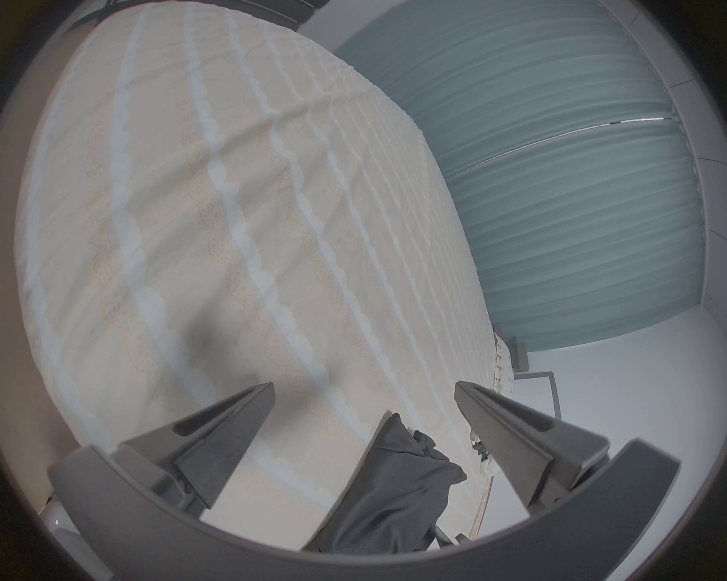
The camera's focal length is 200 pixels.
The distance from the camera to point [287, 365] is 5.5 inches.
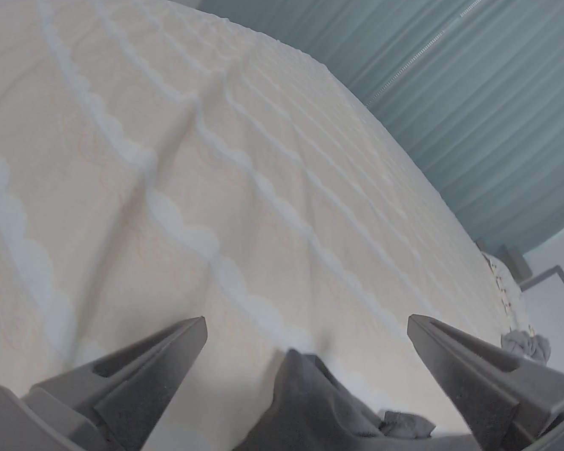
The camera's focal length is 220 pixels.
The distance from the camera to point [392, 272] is 9.2 inches.
